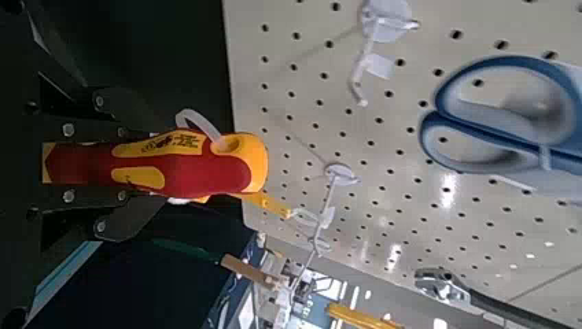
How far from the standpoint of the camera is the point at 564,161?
14.1 centimetres

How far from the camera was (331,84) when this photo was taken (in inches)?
10.43

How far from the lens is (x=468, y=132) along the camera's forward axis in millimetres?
151

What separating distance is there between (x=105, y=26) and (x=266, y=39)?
0.22m

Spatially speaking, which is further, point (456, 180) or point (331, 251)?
point (331, 251)

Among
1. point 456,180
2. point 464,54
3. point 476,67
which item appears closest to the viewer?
point 476,67

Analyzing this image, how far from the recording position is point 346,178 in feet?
1.11

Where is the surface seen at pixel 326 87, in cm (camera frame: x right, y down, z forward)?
(3.0, -7.3, 26.9)

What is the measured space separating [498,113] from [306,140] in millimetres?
200

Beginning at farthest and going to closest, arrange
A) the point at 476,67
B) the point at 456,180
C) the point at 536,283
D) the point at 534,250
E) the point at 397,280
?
the point at 397,280
the point at 536,283
the point at 534,250
the point at 456,180
the point at 476,67

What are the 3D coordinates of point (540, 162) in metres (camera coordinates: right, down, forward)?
(0.123, -0.003, 0.147)

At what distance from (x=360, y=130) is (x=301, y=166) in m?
0.10

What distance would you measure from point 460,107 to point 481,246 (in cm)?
26.2

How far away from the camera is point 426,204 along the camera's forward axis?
0.32 m

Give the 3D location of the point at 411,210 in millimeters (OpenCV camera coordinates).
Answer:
(135, 49, 340)

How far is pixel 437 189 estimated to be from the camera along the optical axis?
0.996 ft

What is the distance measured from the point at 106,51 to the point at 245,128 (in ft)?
0.67

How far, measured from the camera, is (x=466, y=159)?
0.18 meters

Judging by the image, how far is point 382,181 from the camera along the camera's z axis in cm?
32.5

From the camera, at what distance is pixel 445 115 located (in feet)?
0.49

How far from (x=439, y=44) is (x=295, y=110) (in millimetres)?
139

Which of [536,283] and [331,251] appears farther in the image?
[331,251]
